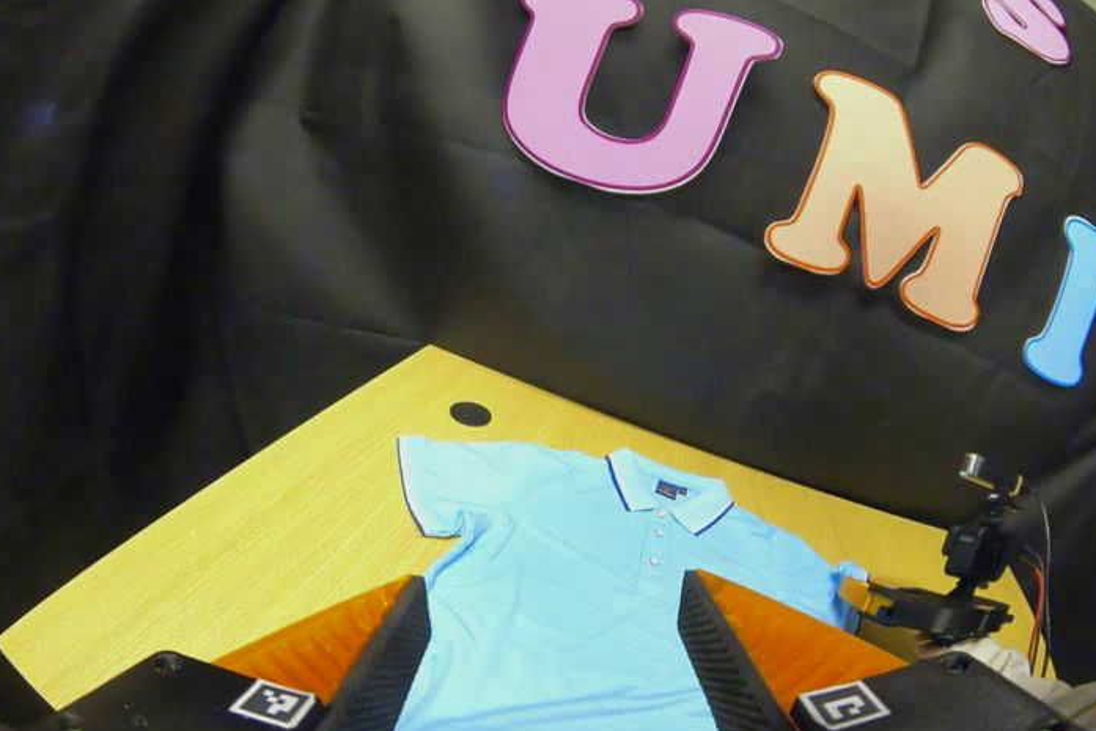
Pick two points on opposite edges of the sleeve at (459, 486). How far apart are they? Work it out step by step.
Physical size ≈ 12.0 cm
Endpoints: (401, 486), (516, 486)
Apparent size = 516 − 401 = 115 px
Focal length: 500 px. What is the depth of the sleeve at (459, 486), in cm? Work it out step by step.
Depth = focal length × physical size ÷ apparent size = 500 × 12.0 ÷ 115 = 52.2 cm
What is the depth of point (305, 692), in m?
0.072
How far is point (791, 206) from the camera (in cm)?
52.5
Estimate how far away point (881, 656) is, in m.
0.083
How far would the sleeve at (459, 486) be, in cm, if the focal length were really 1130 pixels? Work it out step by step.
Depth = focal length × physical size ÷ apparent size = 1130 × 12.0 ÷ 115 = 117.9 cm
